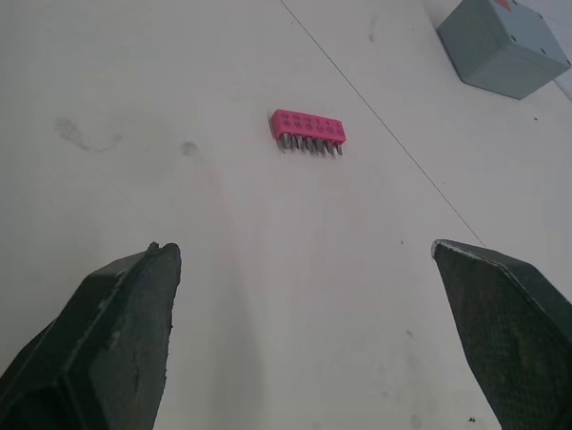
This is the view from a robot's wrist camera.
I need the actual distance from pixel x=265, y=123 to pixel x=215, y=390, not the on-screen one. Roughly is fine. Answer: 140mm.
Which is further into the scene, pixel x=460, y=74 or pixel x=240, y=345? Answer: Pixel x=460, y=74.
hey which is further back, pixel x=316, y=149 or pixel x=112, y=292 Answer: Pixel x=316, y=149.
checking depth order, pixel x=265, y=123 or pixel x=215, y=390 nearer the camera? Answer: Pixel x=215, y=390.
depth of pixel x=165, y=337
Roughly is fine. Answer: 86mm.
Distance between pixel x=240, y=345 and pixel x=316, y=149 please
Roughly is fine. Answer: 124mm.
